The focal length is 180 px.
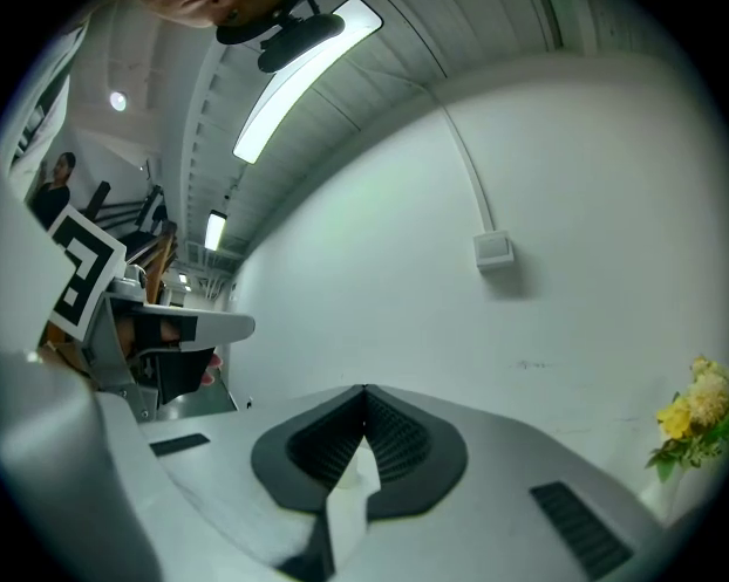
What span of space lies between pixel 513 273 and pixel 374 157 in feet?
2.960

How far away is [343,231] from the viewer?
0.836m

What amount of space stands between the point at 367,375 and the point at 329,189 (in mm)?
1132

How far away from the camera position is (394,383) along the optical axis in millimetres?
479

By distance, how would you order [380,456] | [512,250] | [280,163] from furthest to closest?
[280,163]
[512,250]
[380,456]

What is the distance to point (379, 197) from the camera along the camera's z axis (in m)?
0.728

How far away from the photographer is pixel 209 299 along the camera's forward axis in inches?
186.27

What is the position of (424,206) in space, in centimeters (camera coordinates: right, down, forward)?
(20.7, -29.1, 55.8)

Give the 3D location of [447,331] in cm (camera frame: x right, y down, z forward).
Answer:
(21.2, 10.5, 42.3)

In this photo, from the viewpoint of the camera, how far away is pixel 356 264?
0.714 meters

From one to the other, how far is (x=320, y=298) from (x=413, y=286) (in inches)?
18.64

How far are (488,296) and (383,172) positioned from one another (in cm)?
72.1

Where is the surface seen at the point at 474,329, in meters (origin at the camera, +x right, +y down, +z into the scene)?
(0.263, 0.092, 0.380)

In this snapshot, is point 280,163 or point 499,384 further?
point 280,163

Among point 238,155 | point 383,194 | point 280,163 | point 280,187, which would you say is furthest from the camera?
point 280,187

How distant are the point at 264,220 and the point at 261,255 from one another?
0.762 metres

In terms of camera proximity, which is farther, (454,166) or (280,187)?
(280,187)

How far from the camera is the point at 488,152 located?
16.94 inches

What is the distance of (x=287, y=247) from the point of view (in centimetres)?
131.1

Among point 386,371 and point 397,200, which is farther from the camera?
point 397,200

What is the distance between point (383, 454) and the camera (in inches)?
3.06

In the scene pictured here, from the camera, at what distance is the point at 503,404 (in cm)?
28.7

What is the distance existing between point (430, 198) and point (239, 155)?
51.21 inches
